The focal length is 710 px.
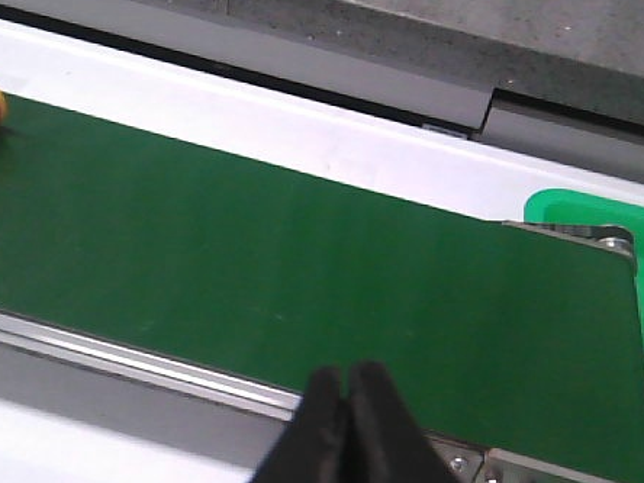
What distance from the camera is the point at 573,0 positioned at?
593mm

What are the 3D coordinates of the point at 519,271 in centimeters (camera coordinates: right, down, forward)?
(10.6, 1.6, 38.0)

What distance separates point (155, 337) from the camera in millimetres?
318

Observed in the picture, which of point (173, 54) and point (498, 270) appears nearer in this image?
point (498, 270)

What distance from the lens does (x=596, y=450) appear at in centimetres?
30.4

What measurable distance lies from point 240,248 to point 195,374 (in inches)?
3.01

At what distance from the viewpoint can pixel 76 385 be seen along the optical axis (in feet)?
1.22

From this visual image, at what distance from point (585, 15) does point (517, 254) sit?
0.29 metres

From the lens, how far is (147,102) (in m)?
0.56

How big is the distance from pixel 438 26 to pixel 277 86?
151mm

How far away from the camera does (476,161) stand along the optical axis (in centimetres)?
56.5

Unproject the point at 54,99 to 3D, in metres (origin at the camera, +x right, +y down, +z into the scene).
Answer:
(-0.201, -0.107, 0.546)

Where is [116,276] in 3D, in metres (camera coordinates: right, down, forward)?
(-0.096, 0.016, 0.340)

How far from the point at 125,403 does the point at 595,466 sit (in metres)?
0.22

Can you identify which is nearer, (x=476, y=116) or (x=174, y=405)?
(x=174, y=405)

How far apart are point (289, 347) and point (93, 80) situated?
1.136 feet

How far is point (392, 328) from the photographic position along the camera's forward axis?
0.34 metres

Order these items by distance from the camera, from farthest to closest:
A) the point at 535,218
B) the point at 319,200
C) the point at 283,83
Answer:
1. the point at 283,83
2. the point at 535,218
3. the point at 319,200

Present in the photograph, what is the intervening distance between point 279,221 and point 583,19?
13.47 inches

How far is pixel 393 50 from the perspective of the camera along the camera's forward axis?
546 mm

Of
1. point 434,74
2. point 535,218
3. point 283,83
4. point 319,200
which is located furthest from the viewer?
point 283,83

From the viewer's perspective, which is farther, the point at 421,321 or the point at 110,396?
the point at 110,396

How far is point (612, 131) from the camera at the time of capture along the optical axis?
563 millimetres
